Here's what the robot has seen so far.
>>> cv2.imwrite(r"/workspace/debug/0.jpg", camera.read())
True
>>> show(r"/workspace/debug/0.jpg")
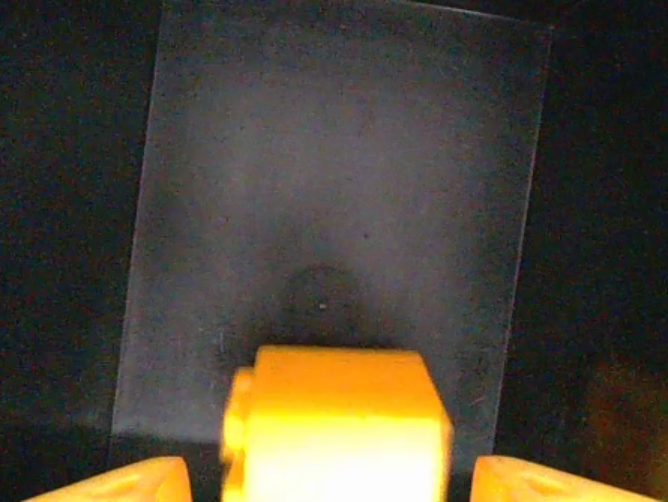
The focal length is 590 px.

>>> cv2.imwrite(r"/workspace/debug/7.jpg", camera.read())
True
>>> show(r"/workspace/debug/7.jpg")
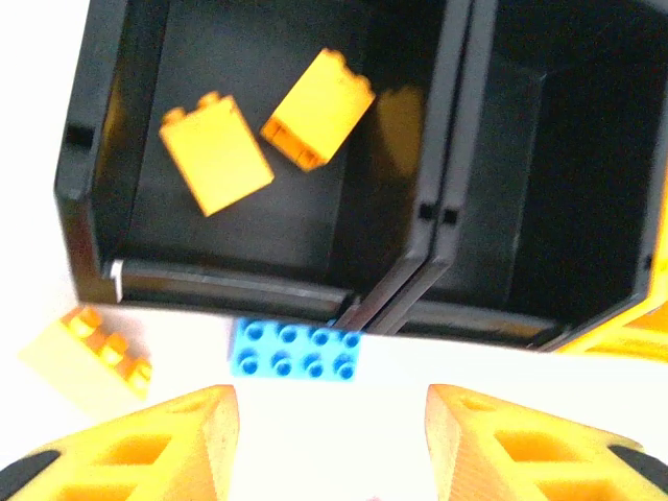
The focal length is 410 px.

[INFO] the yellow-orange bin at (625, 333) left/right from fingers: 7 inches to the right.
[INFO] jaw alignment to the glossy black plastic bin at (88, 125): 3 inches to the left; 2 inches up.
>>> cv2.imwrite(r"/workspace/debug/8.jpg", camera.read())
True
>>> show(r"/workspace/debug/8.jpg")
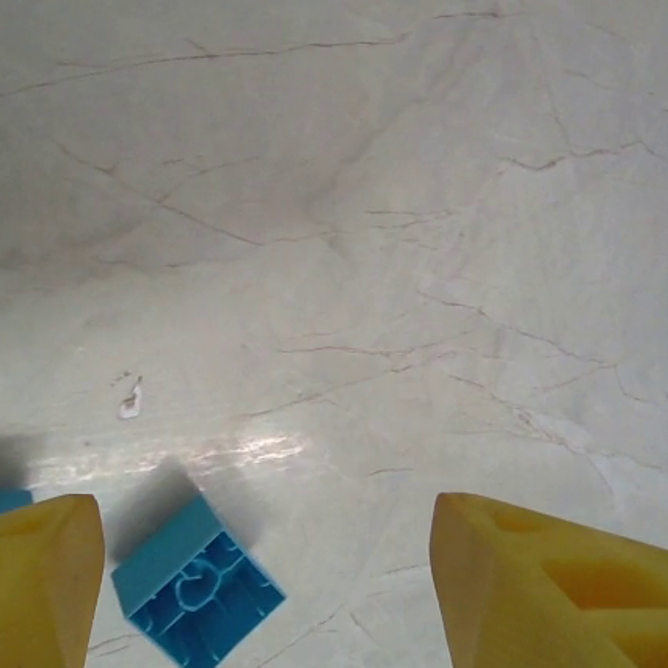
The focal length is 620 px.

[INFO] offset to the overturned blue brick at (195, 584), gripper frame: 1 inch to the left; 3 inches down; 2 inches forward.
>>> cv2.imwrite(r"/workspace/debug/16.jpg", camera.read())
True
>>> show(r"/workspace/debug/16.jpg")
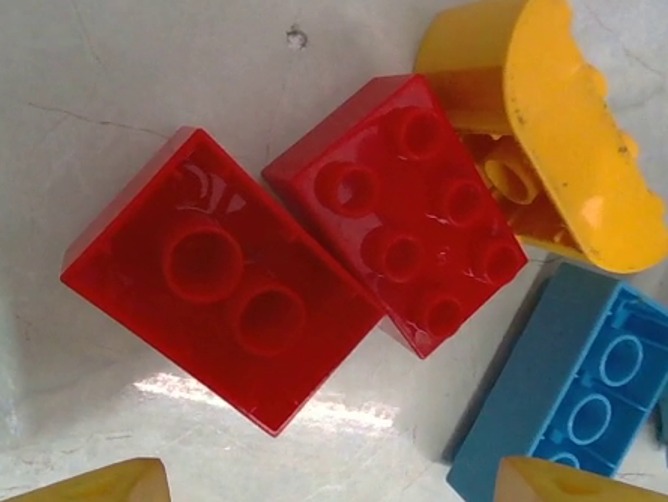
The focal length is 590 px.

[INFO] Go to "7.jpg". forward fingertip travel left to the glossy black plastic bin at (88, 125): 2 inches.
